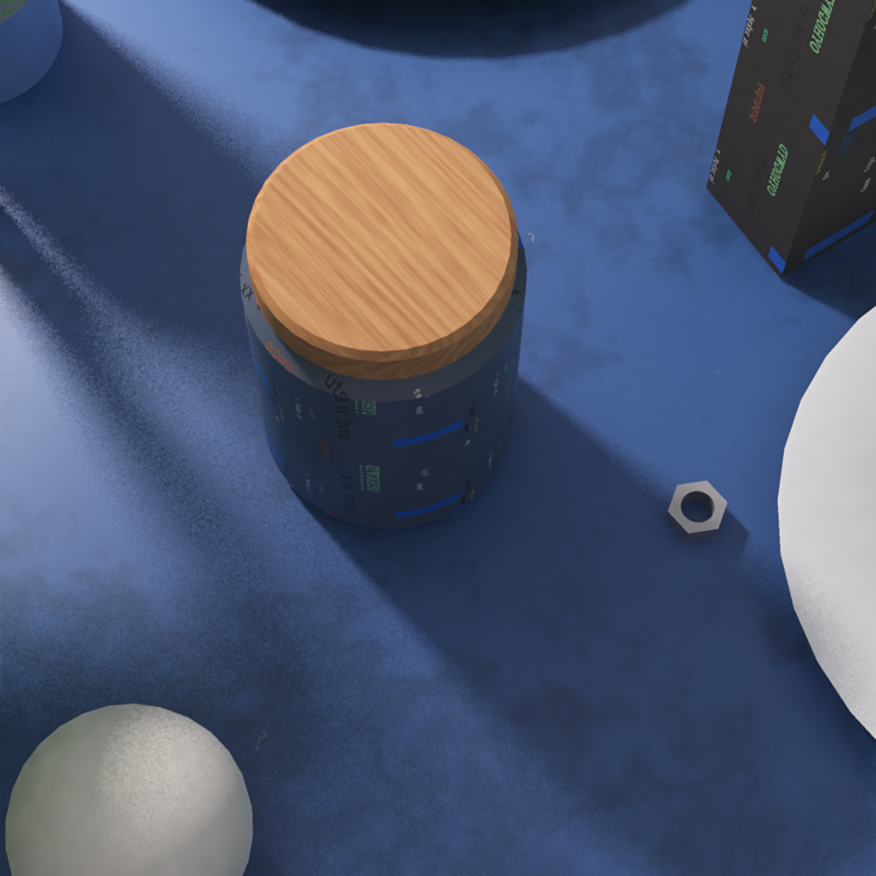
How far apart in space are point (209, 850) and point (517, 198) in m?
0.250

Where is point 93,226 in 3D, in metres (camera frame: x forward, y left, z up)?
(0.676, 0.113, 0.069)

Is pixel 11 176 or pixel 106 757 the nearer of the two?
pixel 106 757

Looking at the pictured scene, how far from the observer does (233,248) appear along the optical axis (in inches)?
26.49

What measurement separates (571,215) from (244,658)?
0.183m

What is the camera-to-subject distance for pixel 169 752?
0.543m

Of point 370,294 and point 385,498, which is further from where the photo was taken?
point 385,498

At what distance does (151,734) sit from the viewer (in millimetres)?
546

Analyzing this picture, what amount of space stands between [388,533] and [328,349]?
11.7cm

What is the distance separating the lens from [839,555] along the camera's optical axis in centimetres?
61.8

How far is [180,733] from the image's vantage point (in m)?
0.551

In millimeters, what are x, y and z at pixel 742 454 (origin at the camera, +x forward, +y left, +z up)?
(645, -95, -5)

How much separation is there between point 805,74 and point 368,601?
0.201 metres

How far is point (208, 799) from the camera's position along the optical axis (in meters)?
0.541

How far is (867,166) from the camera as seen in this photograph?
0.629m

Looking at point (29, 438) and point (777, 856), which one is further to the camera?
point (29, 438)

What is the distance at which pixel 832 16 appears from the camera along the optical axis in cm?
55.2
